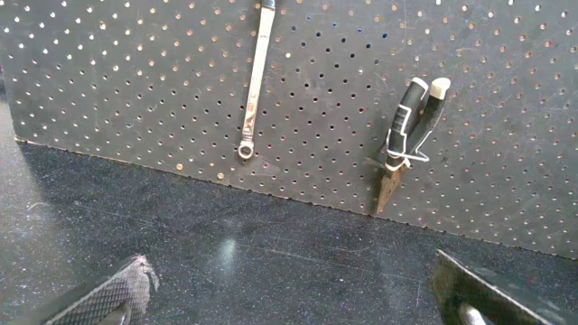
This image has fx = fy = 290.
The three-part move needed to put the fingertips on the silver wrench is 0.032 meters left, 0.074 meters up and 0.242 meters forward.
